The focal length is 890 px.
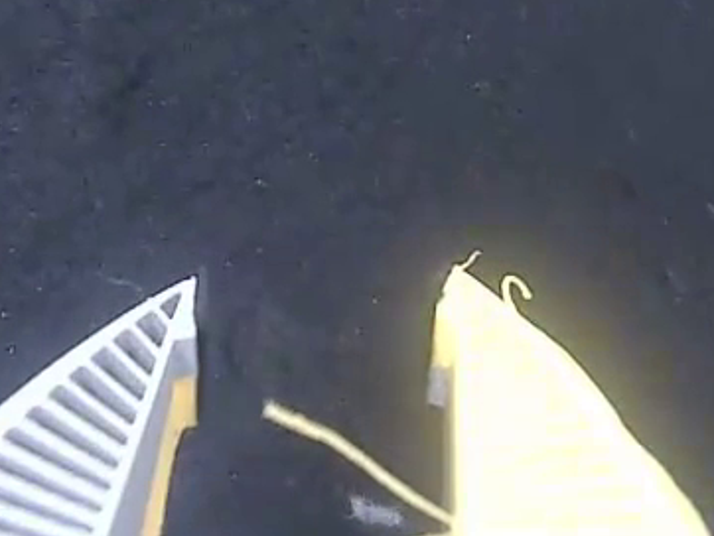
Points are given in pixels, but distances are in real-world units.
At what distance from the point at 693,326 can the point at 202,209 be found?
145 mm

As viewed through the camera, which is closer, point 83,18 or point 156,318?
point 156,318

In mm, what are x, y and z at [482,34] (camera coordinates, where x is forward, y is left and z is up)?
(265, -38, 70)

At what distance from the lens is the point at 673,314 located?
26.5cm

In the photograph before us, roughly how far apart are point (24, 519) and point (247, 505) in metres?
0.132

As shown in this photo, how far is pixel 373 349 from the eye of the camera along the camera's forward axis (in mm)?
234

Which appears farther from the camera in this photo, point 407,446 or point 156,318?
point 407,446

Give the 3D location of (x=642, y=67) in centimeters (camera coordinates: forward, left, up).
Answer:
(28.1, -8.9, 6.3)

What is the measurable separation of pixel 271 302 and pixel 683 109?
5.79 inches

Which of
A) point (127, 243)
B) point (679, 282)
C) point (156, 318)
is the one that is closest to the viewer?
point (156, 318)

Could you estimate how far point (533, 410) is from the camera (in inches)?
4.21

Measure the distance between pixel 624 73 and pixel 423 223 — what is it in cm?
8.7

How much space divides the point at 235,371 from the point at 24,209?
0.065 meters

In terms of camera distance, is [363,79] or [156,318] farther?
[363,79]

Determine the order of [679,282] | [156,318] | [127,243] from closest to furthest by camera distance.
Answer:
[156,318], [127,243], [679,282]

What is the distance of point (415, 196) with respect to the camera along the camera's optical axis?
24.7cm

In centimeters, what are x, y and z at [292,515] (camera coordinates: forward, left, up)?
(21.8, 1.5, -5.8)

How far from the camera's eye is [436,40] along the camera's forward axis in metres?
0.259

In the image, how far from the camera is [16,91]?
0.713 ft

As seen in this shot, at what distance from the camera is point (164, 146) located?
0.227 meters

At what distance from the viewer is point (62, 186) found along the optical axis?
0.709 ft

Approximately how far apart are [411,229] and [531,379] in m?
0.133

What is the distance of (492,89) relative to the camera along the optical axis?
262mm
